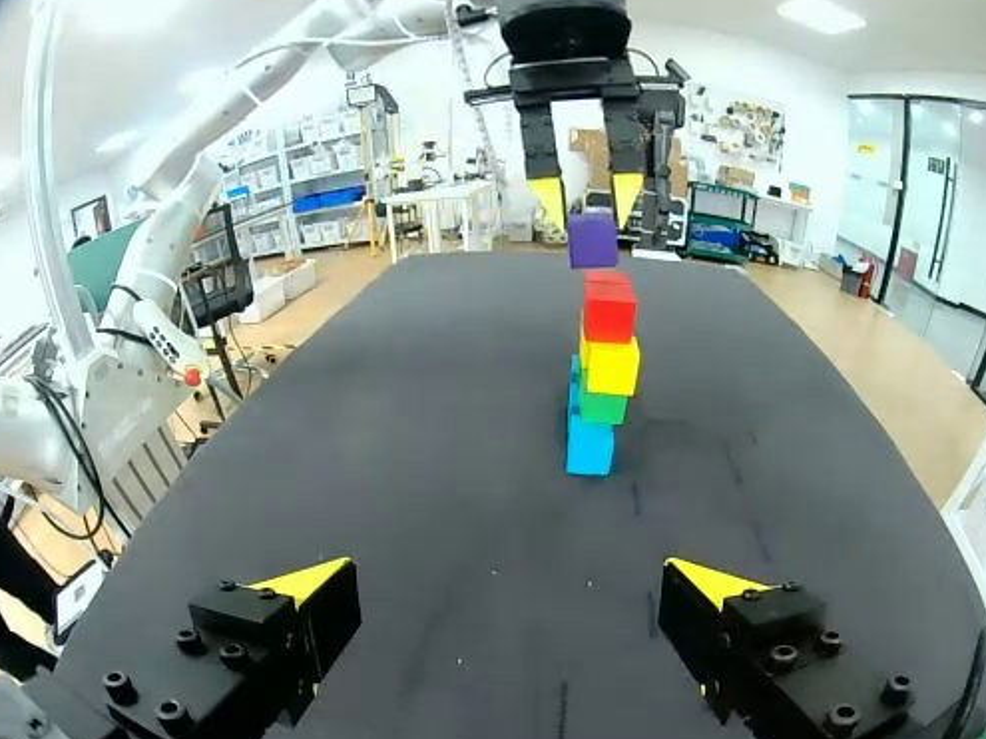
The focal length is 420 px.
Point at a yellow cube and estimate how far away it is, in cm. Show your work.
Pixel: (612, 363)
Edges: (603, 394), (611, 342)
Span in the image = sqrt((611 - 603)^2 + (394 - 342)^2) = 53 px
True span: about 3.3 cm
Depth = focal length * true span / span in the image = 420 * 3.3 / 53 = 26.2 cm
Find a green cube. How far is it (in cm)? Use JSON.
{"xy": [606, 411], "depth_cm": 27.3}
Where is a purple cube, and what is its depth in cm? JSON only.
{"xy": [594, 234], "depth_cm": 23.9}
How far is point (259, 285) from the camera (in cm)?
265.1
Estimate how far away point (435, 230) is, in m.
2.895
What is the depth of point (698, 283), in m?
0.649
